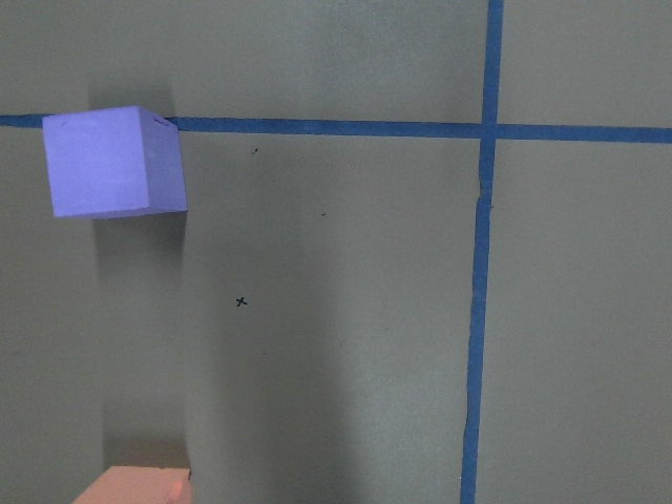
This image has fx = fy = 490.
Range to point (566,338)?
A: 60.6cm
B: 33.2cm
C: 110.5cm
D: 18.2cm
B
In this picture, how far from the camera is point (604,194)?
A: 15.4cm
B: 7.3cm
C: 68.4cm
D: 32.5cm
D
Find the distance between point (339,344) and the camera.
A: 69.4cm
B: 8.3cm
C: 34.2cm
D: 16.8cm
C
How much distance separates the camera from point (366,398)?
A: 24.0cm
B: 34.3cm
B
